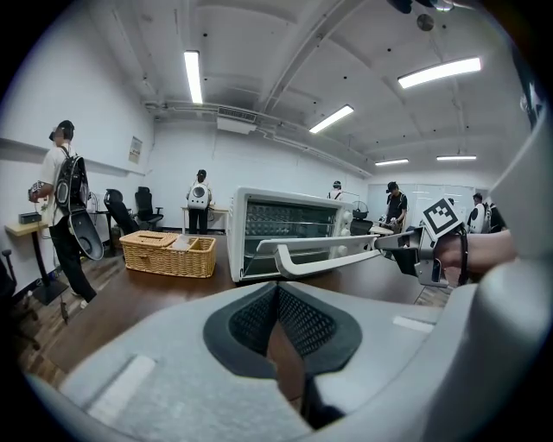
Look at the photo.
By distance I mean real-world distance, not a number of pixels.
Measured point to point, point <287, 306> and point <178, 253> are 1.2 feet apart.
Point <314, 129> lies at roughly 8.9 feet from the camera.
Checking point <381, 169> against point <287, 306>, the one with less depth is point <287, 306>.
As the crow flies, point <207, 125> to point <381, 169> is 22.1 feet.
